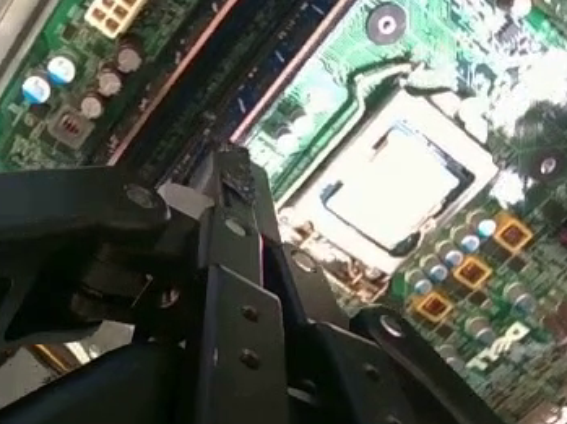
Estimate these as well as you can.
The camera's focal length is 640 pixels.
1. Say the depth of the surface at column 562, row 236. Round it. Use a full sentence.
The z-distance from the camera to the surface at column 562, row 236 is 24cm.
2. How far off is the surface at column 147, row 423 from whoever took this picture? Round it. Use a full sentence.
From the viewpoint of this photo, the surface at column 147, row 423 is 7cm away.
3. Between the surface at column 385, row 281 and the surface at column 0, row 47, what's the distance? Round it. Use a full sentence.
The surface at column 385, row 281 and the surface at column 0, row 47 sit about 15cm from each other.
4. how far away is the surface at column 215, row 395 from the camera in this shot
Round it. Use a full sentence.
The camera sees the surface at column 215, row 395 at a depth of 7cm.
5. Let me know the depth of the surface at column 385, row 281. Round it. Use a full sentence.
By my estimate, the surface at column 385, row 281 is 23cm from the camera.
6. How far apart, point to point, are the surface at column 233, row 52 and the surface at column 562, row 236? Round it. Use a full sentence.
The vector from the surface at column 233, row 52 to the surface at column 562, row 236 has a length of 14cm.
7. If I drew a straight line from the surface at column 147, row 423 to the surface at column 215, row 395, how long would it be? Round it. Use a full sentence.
As the crow flies, the surface at column 147, row 423 to the surface at column 215, row 395 is 1cm.
